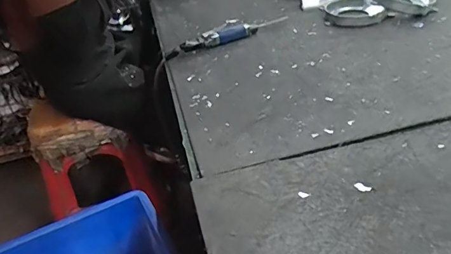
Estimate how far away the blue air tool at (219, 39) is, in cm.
105.6
